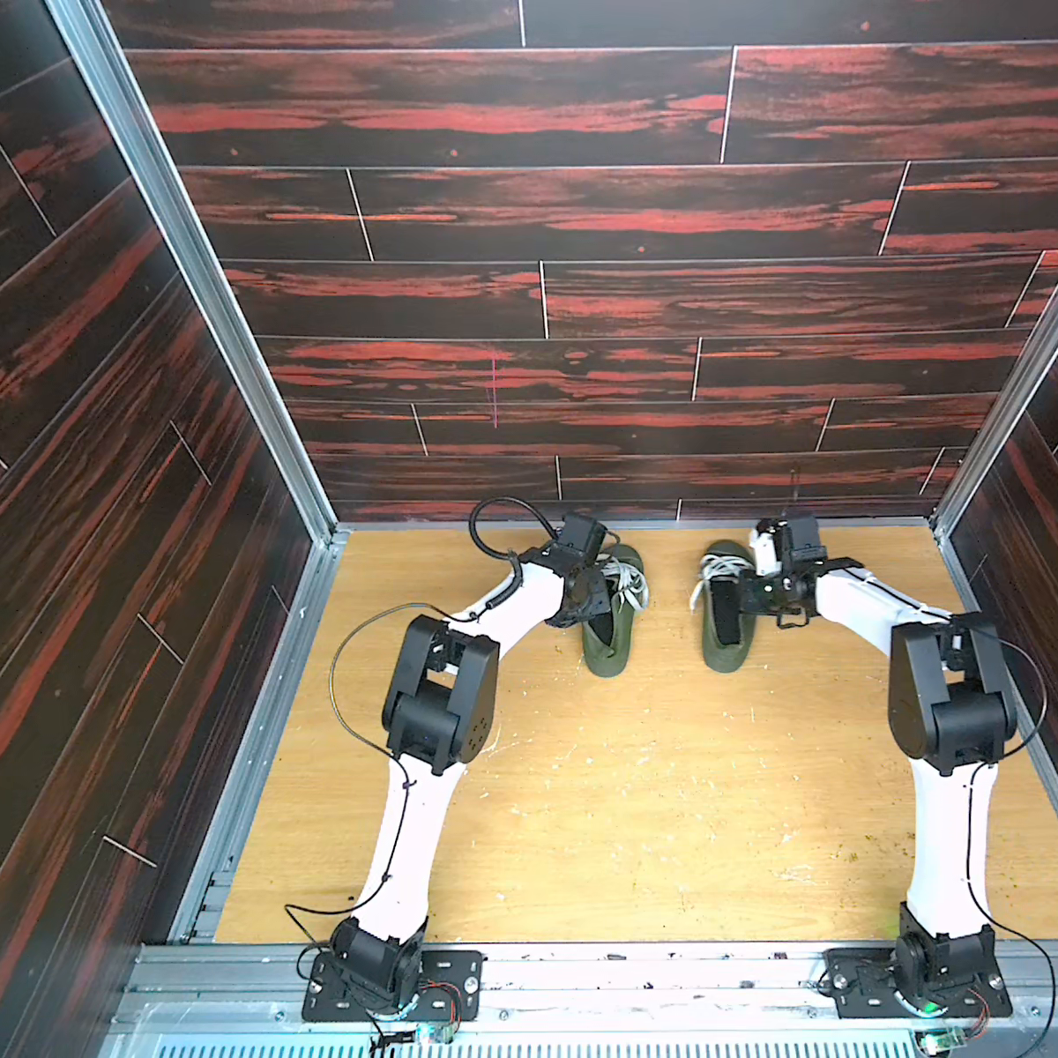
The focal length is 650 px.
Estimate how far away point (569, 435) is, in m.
1.08
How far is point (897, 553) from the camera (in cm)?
119.2
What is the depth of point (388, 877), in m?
0.64
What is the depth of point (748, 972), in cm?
77.8
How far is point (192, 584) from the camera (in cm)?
86.3
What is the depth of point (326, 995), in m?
0.74
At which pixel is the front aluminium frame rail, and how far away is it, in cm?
(541, 1000), 75.2 cm
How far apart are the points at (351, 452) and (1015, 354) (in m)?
1.08
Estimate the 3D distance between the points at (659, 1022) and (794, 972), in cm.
17.5
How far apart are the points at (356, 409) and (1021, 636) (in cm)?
113.2
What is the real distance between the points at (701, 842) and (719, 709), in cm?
20.3
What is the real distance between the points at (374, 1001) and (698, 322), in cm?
93.4
